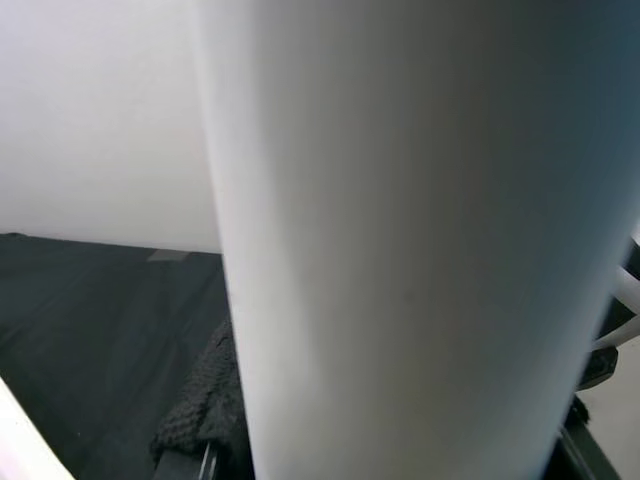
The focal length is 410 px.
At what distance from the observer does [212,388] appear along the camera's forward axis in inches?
2.59

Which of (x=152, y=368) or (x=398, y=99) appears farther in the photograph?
(x=152, y=368)

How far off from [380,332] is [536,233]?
0.092ft

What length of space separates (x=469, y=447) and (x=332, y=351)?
0.03 meters

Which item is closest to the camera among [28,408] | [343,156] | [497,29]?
[497,29]

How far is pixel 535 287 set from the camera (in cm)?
6.2

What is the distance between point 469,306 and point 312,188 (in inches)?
2.05

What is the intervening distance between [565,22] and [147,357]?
1.633 feet

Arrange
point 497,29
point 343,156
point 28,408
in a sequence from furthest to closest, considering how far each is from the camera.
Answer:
point 28,408, point 343,156, point 497,29

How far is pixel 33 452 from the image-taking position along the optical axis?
344mm

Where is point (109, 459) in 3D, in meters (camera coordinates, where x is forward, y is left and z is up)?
(0.348, 0.187, -0.193)

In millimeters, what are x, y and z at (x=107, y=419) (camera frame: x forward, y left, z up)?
(387, 210, -176)

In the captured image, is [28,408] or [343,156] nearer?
[343,156]

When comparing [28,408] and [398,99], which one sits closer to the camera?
[398,99]

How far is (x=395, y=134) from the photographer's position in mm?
61

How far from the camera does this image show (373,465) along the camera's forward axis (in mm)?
61

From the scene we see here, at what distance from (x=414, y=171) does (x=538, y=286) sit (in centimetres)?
2.6

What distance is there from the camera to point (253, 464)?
0.06 m

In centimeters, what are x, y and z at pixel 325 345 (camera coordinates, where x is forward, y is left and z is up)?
(6.3, 0.0, -1.7)

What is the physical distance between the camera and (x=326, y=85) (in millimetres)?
110

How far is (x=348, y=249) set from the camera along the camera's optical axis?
0.206 ft

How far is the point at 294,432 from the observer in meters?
0.07
